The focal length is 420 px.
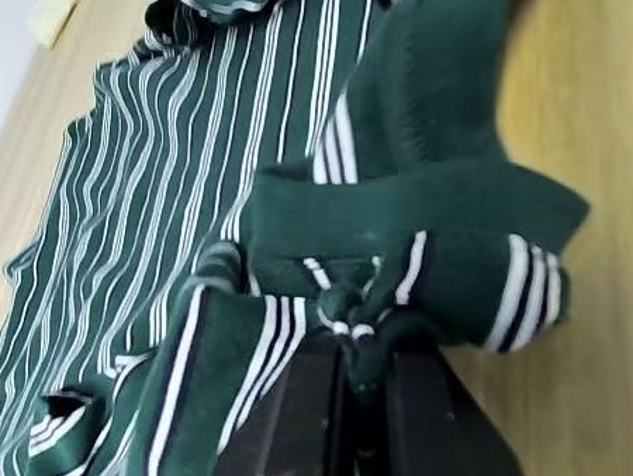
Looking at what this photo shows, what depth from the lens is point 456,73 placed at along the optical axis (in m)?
0.126

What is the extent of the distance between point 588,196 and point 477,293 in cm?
5.9

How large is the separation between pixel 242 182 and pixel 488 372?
0.500 feet

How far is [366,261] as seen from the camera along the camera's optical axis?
112 mm

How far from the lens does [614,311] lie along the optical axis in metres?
0.094

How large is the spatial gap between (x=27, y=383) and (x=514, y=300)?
346mm

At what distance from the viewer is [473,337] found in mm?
77

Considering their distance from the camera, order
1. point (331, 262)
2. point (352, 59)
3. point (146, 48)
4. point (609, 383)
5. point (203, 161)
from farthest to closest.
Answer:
1. point (146, 48)
2. point (203, 161)
3. point (352, 59)
4. point (331, 262)
5. point (609, 383)

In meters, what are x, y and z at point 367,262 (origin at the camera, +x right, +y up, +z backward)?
(0.014, -0.006, -0.111)

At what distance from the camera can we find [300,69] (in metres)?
0.220

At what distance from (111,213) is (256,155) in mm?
150

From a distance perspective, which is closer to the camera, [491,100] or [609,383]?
[609,383]

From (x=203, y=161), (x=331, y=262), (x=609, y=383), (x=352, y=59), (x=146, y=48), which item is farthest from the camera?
(x=146, y=48)

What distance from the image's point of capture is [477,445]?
0.182 ft

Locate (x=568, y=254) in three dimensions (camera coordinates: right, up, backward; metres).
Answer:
(0.066, -0.004, -0.105)

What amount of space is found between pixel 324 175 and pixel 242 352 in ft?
0.196

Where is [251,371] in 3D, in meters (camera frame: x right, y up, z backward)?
(-0.018, -0.037, -0.118)

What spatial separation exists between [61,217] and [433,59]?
373 mm

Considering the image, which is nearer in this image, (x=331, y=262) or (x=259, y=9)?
(x=331, y=262)

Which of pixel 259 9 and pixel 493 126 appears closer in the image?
pixel 493 126

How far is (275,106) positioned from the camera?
22.5 centimetres

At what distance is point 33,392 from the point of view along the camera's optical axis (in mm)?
299

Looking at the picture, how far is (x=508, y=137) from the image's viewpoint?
0.421ft
